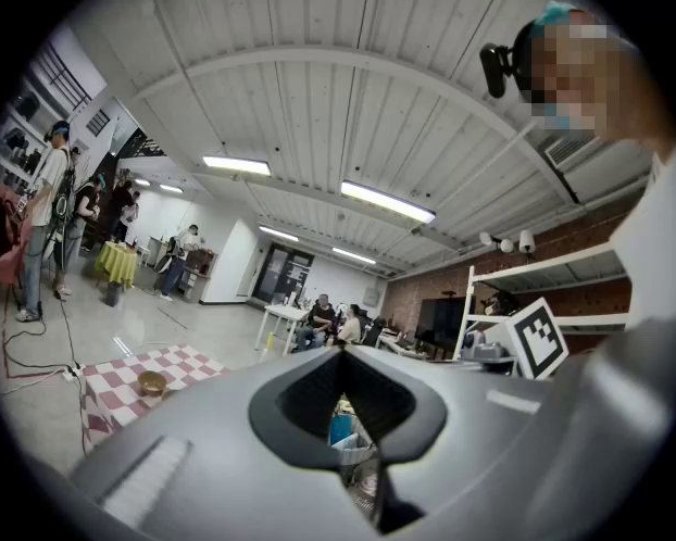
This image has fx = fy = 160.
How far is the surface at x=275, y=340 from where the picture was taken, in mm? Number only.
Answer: 3225
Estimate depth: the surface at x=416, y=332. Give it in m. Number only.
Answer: 2.606
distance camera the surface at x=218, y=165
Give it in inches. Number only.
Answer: 74.1
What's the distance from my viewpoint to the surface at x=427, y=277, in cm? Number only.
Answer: 370.6
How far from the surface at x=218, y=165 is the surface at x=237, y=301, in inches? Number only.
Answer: 158.6
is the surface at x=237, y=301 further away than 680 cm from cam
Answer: No.
